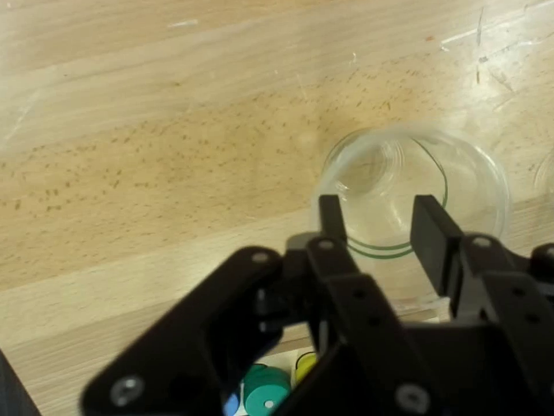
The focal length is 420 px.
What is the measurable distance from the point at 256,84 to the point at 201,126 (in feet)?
0.145

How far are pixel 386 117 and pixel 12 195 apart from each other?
0.245m

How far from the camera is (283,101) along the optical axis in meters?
0.275

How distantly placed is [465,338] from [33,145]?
272 millimetres

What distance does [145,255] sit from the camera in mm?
298

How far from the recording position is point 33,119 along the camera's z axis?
10.55 inches

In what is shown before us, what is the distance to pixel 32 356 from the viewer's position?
314 millimetres

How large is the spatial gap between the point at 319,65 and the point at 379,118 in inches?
2.11

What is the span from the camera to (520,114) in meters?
0.290

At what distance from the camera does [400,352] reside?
7.4 cm

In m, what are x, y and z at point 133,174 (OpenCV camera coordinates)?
(-0.092, -0.022, 0.282)

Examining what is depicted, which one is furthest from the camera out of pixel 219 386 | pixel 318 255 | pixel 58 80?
pixel 58 80

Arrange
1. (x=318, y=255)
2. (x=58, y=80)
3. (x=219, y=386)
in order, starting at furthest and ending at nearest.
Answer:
(x=58, y=80) → (x=318, y=255) → (x=219, y=386)

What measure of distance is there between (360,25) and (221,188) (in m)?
0.138

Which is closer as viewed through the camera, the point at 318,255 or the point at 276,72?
the point at 318,255

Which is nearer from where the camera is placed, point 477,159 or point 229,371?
point 229,371

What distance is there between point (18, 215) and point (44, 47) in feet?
0.344

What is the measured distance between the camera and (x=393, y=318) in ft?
0.283

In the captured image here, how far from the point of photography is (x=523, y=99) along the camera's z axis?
286mm

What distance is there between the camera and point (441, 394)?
0.066 meters

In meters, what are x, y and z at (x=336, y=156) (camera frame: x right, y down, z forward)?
(0.041, -0.035, 0.287)

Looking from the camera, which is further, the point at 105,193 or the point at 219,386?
the point at 105,193

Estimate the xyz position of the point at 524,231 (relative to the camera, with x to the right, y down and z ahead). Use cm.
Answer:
(19.8, 1.9, 32.3)
